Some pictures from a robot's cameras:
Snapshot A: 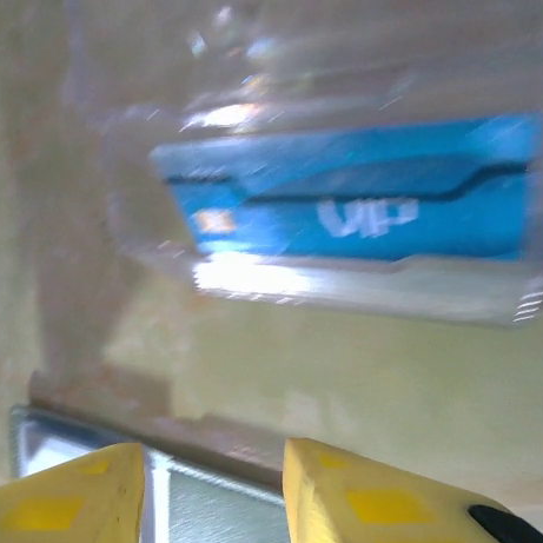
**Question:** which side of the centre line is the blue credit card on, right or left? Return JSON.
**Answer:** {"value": "right"}

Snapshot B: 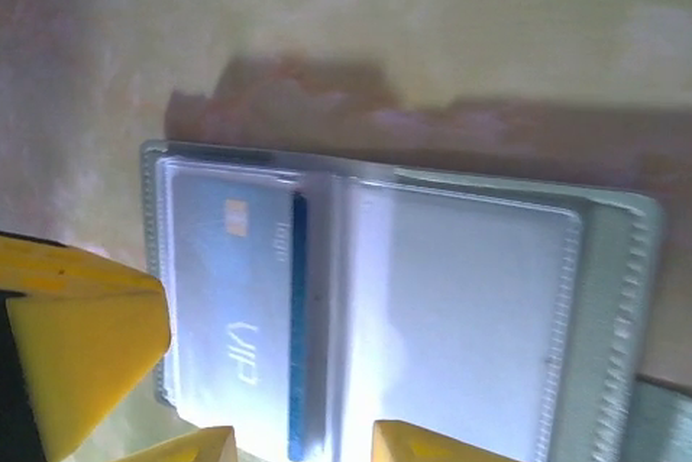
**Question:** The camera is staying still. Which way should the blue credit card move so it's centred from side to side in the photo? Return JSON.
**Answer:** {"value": "right"}

